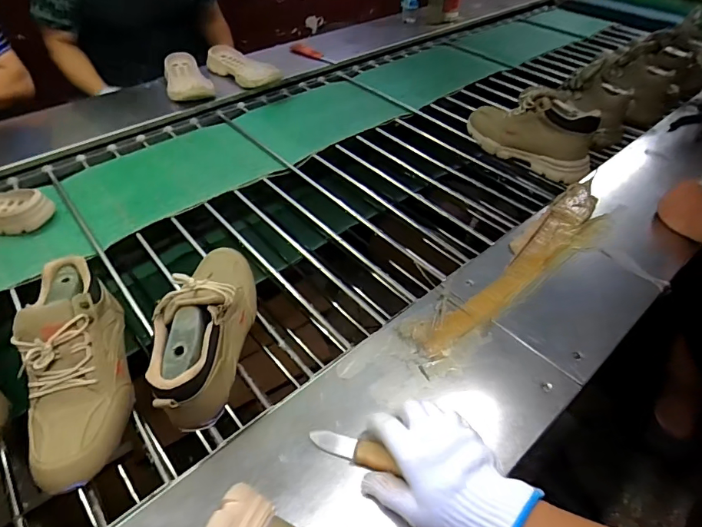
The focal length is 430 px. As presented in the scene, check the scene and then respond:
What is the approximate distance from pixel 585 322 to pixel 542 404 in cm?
14.4

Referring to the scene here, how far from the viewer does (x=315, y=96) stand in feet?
3.982

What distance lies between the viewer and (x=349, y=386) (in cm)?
55.4

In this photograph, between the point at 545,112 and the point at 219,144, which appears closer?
the point at 545,112

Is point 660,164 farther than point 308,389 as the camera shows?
Yes

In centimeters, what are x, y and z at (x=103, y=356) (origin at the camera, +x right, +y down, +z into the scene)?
(-31.0, 11.6, 54.3)

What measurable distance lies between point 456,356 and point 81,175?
861 millimetres

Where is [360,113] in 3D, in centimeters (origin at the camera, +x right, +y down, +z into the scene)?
(2.5, -39.3, 113.6)

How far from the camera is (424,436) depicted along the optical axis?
43.5 centimetres

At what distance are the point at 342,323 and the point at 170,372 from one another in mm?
704

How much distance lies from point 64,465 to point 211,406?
0.158 metres

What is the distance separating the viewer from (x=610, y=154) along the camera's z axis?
981 millimetres

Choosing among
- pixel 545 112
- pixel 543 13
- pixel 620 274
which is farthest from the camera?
pixel 543 13

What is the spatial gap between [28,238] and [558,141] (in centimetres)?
103.3

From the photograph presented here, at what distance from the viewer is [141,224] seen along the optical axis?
0.819 metres

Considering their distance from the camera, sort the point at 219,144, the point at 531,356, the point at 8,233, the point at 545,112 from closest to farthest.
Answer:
the point at 531,356 < the point at 8,233 < the point at 545,112 < the point at 219,144

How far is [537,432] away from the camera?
496 millimetres

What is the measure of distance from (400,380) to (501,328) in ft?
0.548

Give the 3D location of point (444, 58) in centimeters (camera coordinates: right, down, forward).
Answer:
(30.9, -68.0, 143.6)

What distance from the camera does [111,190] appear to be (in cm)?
89.1

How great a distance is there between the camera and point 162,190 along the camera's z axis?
0.893 m

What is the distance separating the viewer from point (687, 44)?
1.122 metres

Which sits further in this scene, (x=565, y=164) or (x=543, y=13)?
(x=543, y=13)
